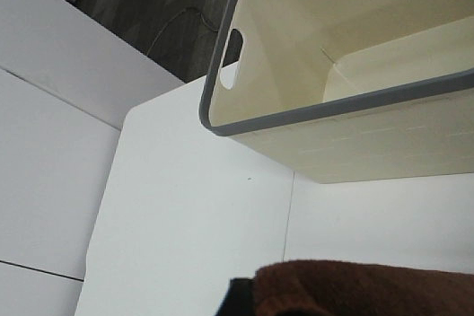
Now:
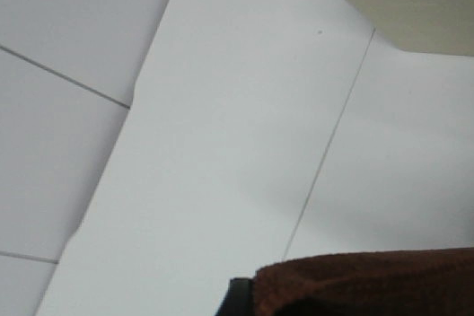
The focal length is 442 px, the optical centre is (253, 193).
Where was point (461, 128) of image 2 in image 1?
[390, 242]
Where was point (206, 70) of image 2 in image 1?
[154, 230]
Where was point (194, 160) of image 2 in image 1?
out of view
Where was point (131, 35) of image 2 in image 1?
[78, 212]
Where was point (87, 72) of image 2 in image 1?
[37, 255]
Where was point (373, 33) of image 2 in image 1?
[294, 174]
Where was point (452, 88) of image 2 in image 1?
[372, 208]
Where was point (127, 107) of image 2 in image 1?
[81, 280]
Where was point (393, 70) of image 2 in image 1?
[319, 201]
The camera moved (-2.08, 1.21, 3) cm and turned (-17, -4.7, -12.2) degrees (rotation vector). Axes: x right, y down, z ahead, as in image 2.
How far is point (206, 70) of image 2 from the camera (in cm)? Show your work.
In image 1: (154, 230)
Lens distortion: small
Corrected for the turn = (154, 230) rotated by (17, 4.7, 12.2) degrees = (198, 80)
Shift in y = 80 − 70 = 10 px
Pixels from centre = 80 − 193 = -113 px
Depth = (focal length × move down − pixels from centre × move ahead) / shift = (442 × 1.21 − (-113) × 3) / 10 = (534.82 − (-339)) / 10 = 873.82 / 10 = 87.4 cm
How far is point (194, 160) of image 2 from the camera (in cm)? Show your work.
In image 1: out of view, so can't triangulate
Depth by eye ≈ 81.1 cm
